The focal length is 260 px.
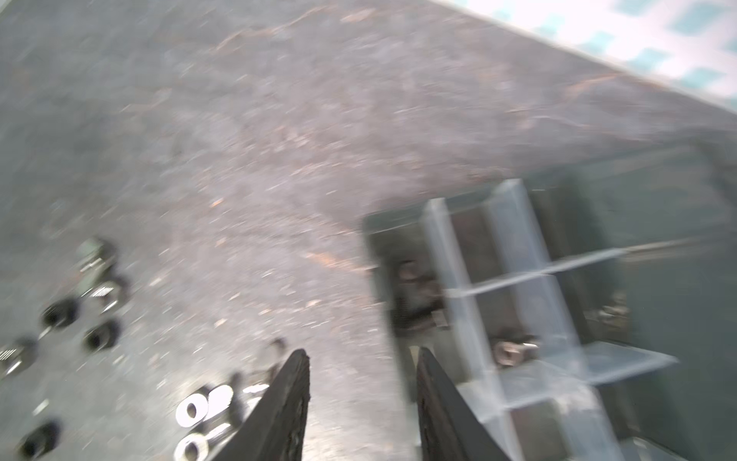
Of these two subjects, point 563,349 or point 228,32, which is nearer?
point 563,349

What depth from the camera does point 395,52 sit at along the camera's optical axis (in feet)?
1.02

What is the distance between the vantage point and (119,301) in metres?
0.25

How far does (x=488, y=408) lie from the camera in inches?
6.89

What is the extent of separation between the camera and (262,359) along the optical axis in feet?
0.76

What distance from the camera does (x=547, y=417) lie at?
0.22 m

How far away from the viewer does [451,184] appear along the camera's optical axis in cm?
27.2

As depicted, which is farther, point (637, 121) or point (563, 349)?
point (637, 121)

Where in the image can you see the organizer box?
[514,223]

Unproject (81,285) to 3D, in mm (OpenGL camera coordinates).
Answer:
(-276, -60, -253)

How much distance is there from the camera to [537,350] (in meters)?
0.22

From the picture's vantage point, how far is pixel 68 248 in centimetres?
26.2

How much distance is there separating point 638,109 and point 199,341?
518 millimetres

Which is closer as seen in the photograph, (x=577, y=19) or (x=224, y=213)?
(x=224, y=213)

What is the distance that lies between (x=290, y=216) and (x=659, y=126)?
1.365ft

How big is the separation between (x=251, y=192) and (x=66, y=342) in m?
0.21

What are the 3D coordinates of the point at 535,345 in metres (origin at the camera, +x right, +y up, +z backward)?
(0.151, -0.101, -0.224)

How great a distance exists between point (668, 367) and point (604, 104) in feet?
0.83
